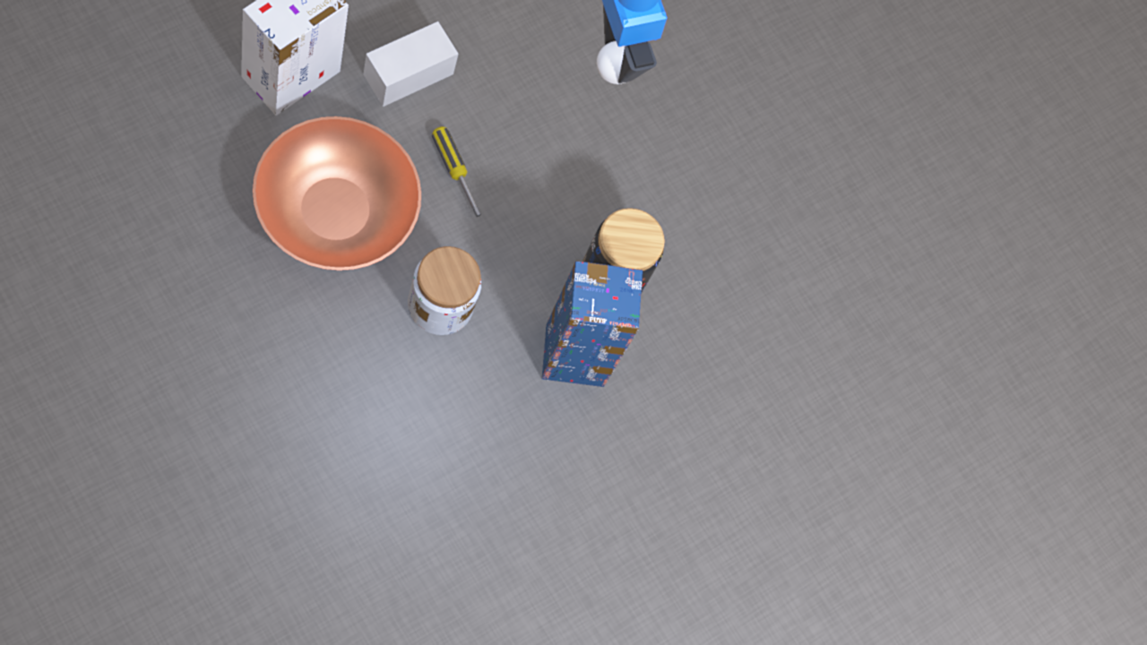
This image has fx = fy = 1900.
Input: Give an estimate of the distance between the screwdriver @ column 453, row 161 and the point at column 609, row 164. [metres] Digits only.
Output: 0.19
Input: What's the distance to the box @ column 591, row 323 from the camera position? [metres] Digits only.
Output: 1.97
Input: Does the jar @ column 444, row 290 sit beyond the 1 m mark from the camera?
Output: Yes
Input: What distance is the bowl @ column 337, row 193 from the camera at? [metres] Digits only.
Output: 2.18
